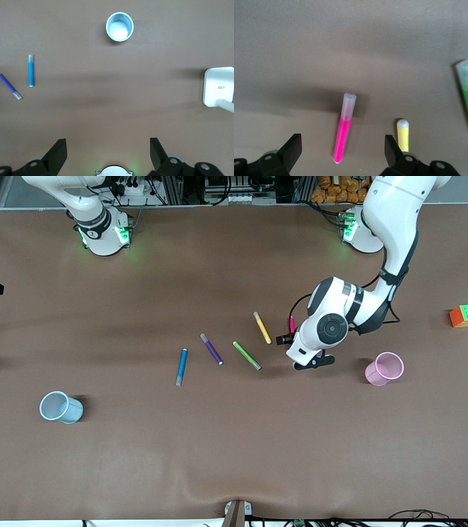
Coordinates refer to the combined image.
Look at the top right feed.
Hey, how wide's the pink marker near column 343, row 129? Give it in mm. About 16 millimeters.
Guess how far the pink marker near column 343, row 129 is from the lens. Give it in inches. 8.1 inches.
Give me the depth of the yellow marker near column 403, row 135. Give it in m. Looks like 0.209 meters.
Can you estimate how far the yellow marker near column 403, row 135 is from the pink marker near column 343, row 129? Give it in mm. Around 90 millimeters.
